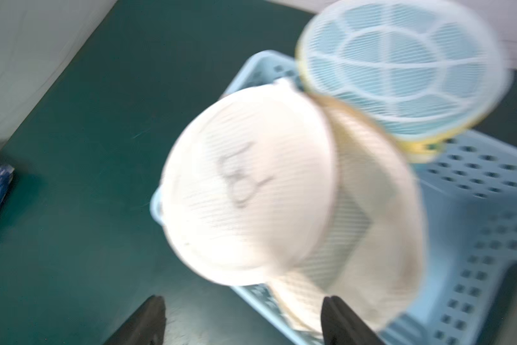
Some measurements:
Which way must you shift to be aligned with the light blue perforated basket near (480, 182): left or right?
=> Right.
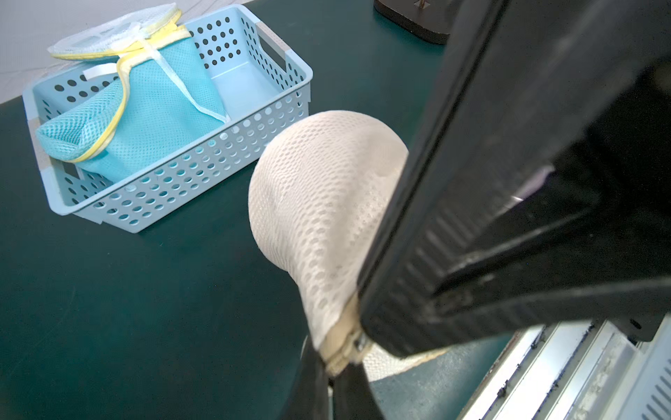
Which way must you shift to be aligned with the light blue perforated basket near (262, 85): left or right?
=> Left.
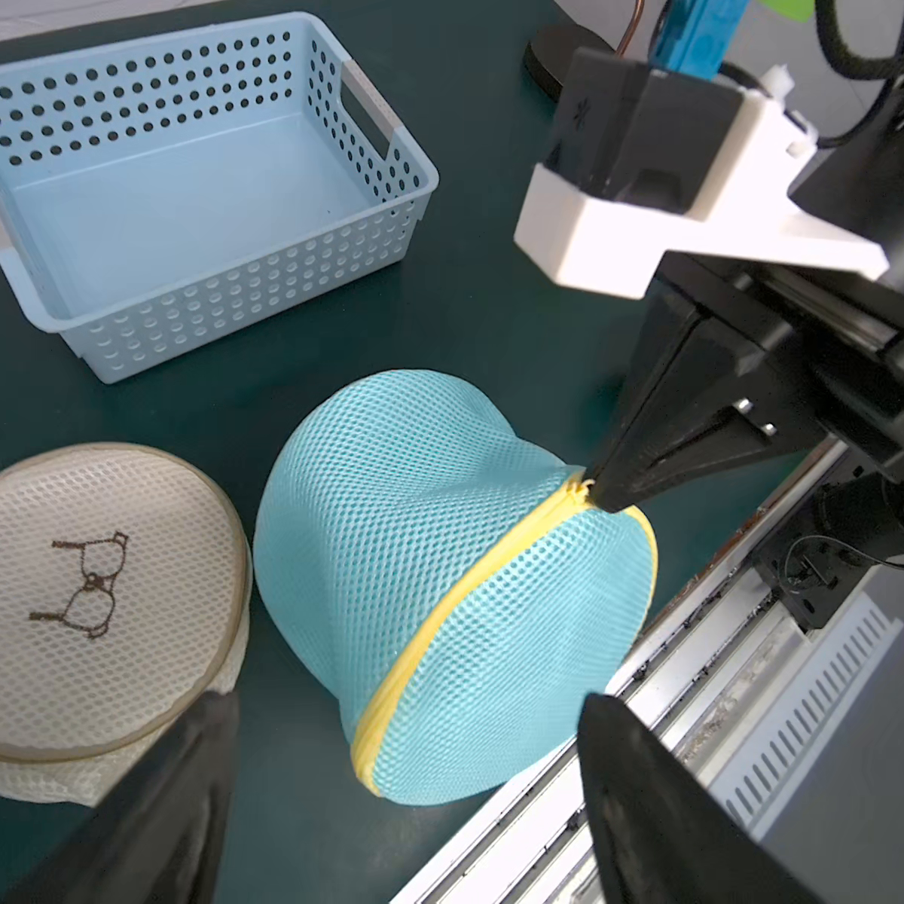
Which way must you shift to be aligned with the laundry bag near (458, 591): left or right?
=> Right.
